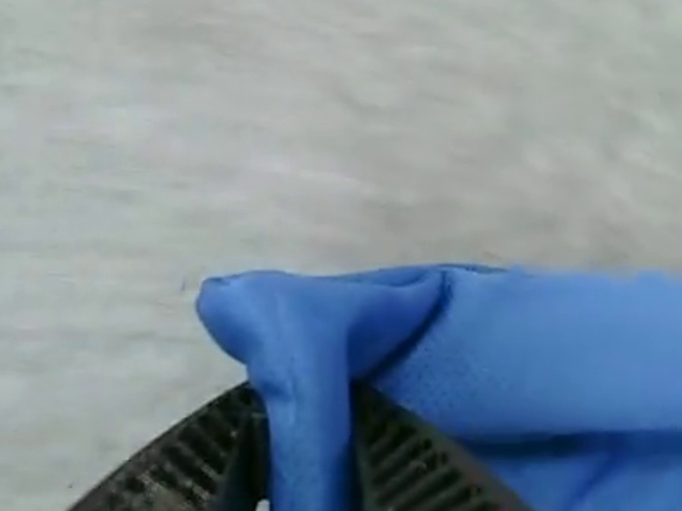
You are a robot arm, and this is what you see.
I'm checking: the spot at (108, 381) further than 10 cm from the camera? (Y/N)
Y
I'm checking: the spot at (272, 192) further than 20 cm from the camera? (Y/N)
Y
I'm checking: the spot at (518, 261) further than 20 cm from the camera? (Y/N)
Y
I'm checking: the spot at (7, 214) further than 10 cm from the camera? (Y/N)
Y
I'm checking: the spot at (400, 210) further than 65 cm from the camera? (Y/N)
N
I'm checking: the spot at (575, 36) further than 19 cm from the camera? (Y/N)
Y
Tell me the distance from the camera to the spot at (517, 96). Measure in cm. Answer in a sentence.
The picture puts the spot at (517, 96) at a depth of 33.2 cm.
